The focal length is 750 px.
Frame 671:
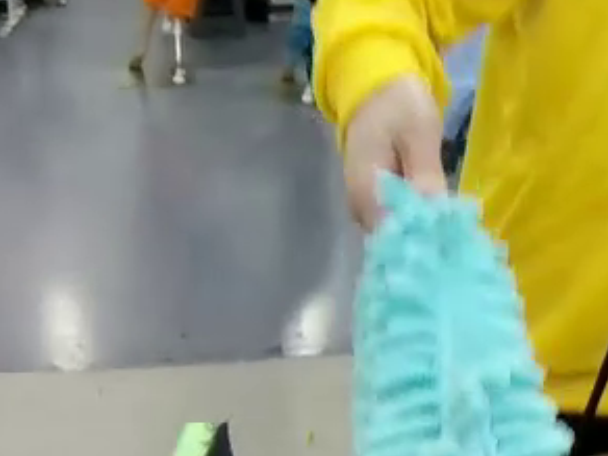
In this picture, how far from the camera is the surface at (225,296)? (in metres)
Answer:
2.24m.
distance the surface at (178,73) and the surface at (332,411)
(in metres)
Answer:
2.27m.
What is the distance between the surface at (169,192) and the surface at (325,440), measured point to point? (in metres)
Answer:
1.28m.
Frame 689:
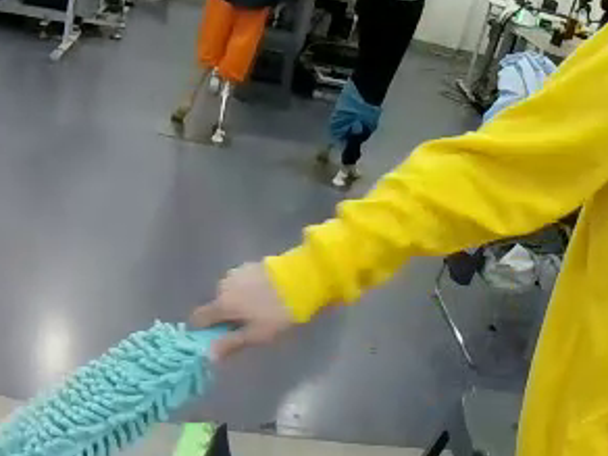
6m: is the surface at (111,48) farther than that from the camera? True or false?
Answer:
False.
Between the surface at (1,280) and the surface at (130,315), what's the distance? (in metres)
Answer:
0.47m.
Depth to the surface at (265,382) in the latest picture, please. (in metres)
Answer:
2.25m.
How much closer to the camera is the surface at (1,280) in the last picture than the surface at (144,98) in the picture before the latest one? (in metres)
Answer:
1.05m.
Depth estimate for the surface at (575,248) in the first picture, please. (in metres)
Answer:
0.70m.
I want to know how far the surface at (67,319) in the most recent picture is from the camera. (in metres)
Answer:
2.30m.
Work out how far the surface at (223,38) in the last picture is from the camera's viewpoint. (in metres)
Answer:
3.51m.
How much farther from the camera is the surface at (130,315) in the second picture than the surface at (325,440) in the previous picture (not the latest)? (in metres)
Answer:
0.61m.
